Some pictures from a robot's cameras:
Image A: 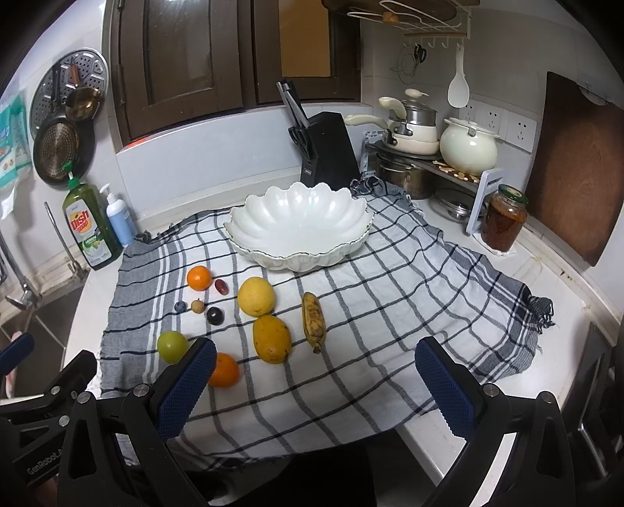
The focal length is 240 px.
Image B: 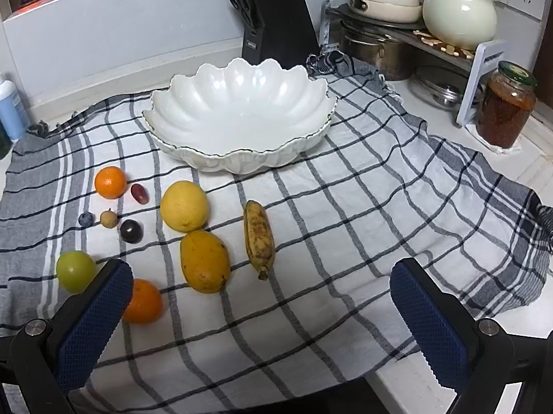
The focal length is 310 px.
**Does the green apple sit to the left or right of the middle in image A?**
Left.

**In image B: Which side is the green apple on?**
Left.

